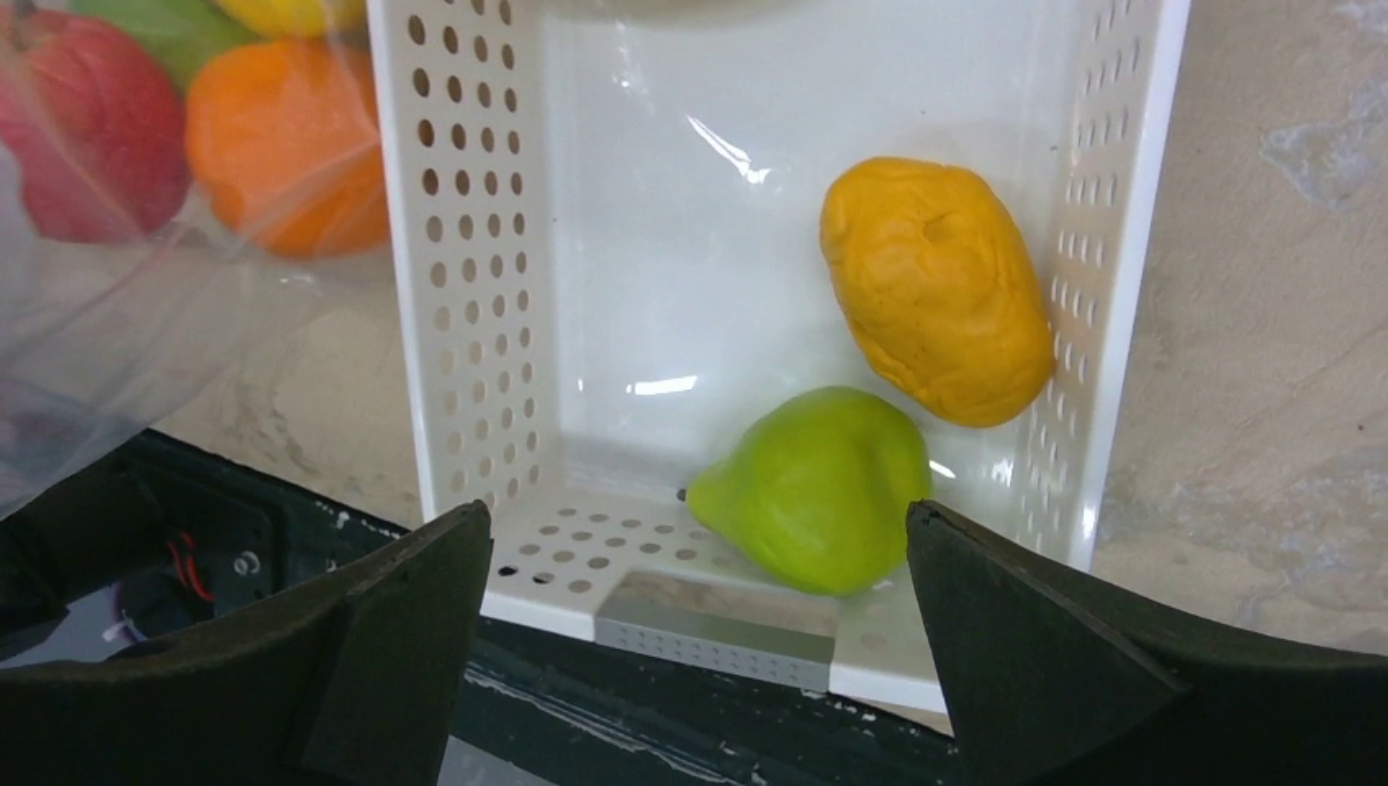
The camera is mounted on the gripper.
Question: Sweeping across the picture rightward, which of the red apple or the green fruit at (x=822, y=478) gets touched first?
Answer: the red apple

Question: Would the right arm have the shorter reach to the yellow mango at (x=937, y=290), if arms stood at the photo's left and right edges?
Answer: yes

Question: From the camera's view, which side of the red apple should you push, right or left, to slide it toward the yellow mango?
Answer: left

